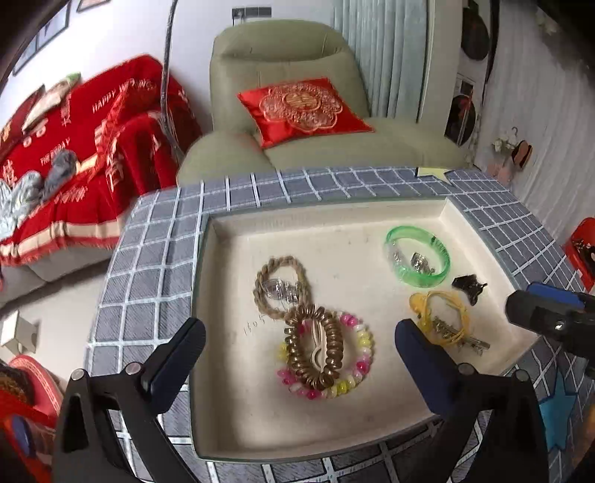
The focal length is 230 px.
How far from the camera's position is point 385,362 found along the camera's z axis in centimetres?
14.9

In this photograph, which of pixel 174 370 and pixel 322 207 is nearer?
pixel 174 370

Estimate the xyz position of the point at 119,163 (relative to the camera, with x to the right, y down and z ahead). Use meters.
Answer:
(-0.558, -0.282, 0.505)

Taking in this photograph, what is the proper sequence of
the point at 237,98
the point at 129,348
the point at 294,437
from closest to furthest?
the point at 294,437 → the point at 129,348 → the point at 237,98

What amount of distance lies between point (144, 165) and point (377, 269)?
28.33 inches

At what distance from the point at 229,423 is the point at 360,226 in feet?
0.747

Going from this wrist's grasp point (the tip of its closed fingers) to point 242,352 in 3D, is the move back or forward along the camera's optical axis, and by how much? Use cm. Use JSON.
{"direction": "forward", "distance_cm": 2.5}

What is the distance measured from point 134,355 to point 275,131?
734 millimetres

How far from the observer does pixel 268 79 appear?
80.4cm

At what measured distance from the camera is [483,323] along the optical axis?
0.534 ft

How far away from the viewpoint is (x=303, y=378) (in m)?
0.135

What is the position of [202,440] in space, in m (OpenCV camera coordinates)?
(-0.056, 0.108, 0.091)

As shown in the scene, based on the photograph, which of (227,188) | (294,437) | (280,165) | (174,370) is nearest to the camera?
(174,370)

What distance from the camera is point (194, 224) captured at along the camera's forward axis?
0.854ft

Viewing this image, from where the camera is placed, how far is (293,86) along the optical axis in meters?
0.745

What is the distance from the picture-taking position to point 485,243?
195mm

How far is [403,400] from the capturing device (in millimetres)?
128

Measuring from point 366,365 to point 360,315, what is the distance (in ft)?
0.140

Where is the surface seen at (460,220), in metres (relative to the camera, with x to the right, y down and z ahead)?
(0.197, -0.042, 0.231)

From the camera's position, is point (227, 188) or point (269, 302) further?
point (227, 188)

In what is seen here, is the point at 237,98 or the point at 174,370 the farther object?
the point at 237,98

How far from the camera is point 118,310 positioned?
170mm

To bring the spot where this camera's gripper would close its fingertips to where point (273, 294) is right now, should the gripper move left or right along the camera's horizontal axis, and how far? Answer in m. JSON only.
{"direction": "left", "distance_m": 0.022}

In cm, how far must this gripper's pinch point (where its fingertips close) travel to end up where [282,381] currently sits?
5.6

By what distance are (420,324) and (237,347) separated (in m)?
0.144

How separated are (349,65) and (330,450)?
1.371 meters

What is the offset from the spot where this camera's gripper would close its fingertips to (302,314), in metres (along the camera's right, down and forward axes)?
(0.002, 0.008, 0.031)
